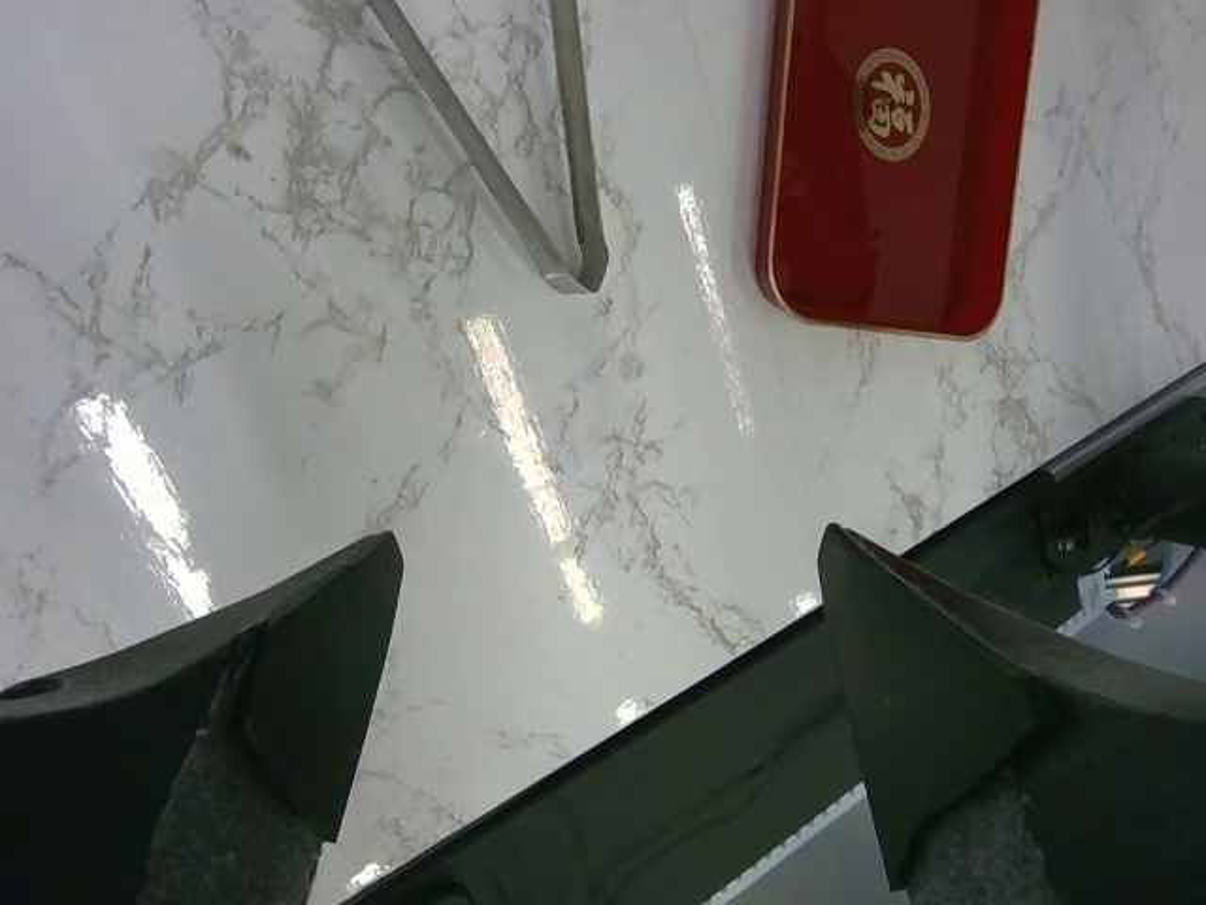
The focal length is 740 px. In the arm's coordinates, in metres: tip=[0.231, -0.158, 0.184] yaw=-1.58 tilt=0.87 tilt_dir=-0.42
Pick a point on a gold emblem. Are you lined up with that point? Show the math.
Gold emblem: at (890, 83)
Where the gripper would land if lowered vertically: (431, 460)
Offset right in the picture ≈ 0.241 m
Offset up in the picture ≈ 0.187 m
Picture right, in the arm's axes = (cos(yaw), sin(yaw)) = (cos(-1.58), sin(-1.58)) = (-0.009, -1.000)
Picture up, in the arm's axes = (-sin(yaw), cos(yaw)) = (1.000, -0.009)
Move = offset right * picture right + offset up * picture up = 0.241 * (-0.009, -1.000) + 0.187 * (1.000, -0.009) = (0.185, -0.243) m
Target = tip + move = (0.231, -0.158) + (0.185, -0.243) = (0.416, -0.401) m
Distance to move = sqrt(0.185^2 + (-0.243)^2) = 0.305 m
Lined up (within 0.02 m)? 0.305 >= 0.02, so no
